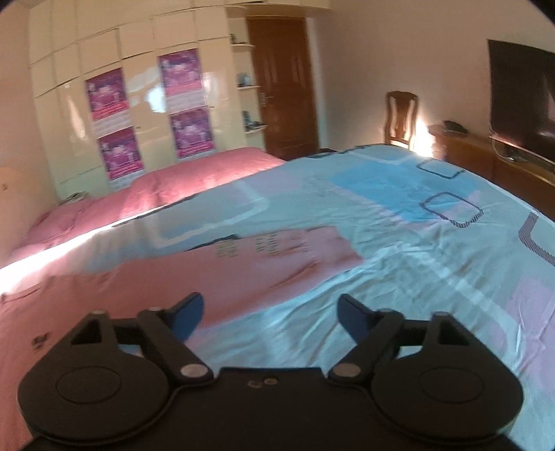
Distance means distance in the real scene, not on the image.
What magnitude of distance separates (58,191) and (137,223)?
231.8 cm

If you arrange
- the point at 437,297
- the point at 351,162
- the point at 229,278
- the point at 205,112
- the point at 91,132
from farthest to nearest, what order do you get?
the point at 205,112 → the point at 91,132 → the point at 351,162 → the point at 229,278 → the point at 437,297

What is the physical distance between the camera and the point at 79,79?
1.526m

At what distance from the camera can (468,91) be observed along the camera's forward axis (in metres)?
1.455

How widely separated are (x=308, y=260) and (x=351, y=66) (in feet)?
10.066

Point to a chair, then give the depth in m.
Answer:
[401,118], 2.177 m

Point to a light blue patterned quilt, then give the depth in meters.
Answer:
(399, 215), 0.407 meters

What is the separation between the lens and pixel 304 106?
10.458ft

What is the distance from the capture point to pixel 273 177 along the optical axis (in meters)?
0.620

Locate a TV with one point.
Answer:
(520, 101)

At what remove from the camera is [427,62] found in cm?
165.0

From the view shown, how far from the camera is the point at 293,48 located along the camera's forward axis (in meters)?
2.687

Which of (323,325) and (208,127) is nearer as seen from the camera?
(323,325)

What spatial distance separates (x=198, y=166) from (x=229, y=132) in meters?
1.047

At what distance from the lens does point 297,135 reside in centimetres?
333.0

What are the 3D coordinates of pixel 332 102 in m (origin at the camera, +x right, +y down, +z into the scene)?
(0.753, -1.818, 3.062)

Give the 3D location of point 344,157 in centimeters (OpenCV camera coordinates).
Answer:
(19.1, -22.8, 67.7)

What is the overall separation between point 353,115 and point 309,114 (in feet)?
2.264

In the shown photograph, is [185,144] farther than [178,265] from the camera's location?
Yes

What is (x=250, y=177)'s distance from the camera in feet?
2.112
